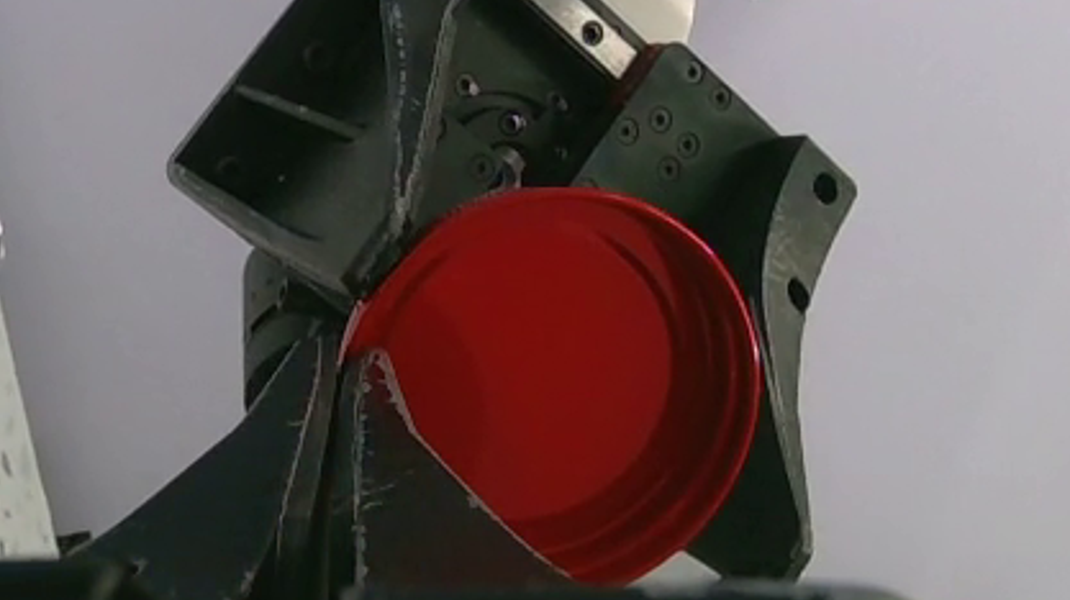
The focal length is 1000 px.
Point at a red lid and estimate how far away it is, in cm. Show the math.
Position in the image: (565, 334)
Endpoints: (441, 220), (722, 501)
Size in pixels = sqrt((722 - 441)^2 + (501 - 220)^2) = 397 px
Actual size: about 6.1 cm
Distance = focal length * actual size / size in pixels = 1000 * 6.1 / 397 = 15.4 cm
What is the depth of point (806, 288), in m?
0.233
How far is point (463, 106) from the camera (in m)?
0.244
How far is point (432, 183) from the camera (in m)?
0.227
